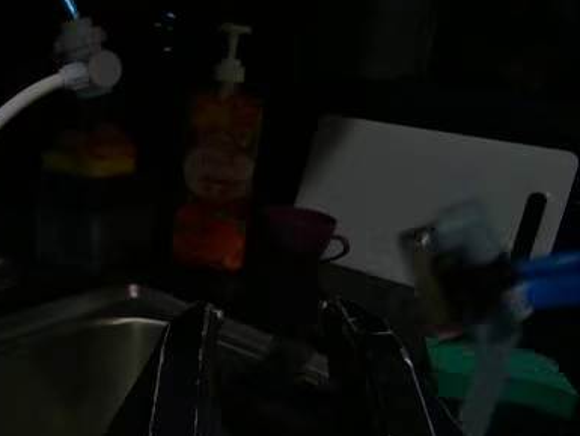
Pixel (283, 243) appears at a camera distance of 71.4 cm.
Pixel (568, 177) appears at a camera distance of 72.7 cm.
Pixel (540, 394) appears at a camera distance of 50.9 cm.
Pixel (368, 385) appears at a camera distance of 8.2 cm.
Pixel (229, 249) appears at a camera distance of 68.4 cm.
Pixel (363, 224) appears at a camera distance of 79.6 cm.
